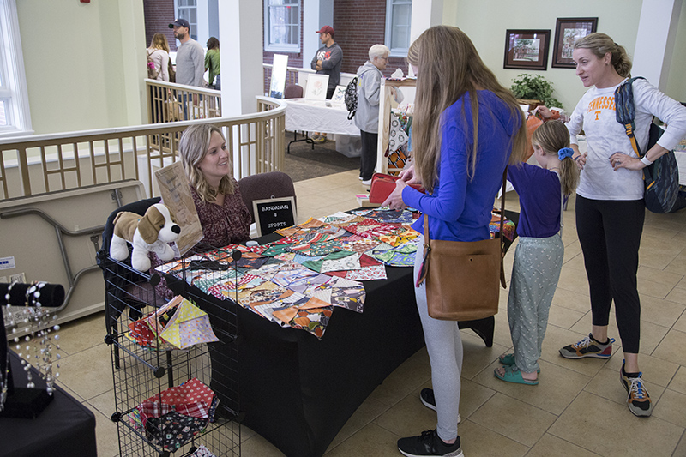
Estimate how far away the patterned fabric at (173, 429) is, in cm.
175.3
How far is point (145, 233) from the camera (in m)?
1.77
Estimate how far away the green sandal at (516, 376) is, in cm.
282.6
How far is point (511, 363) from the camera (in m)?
2.93
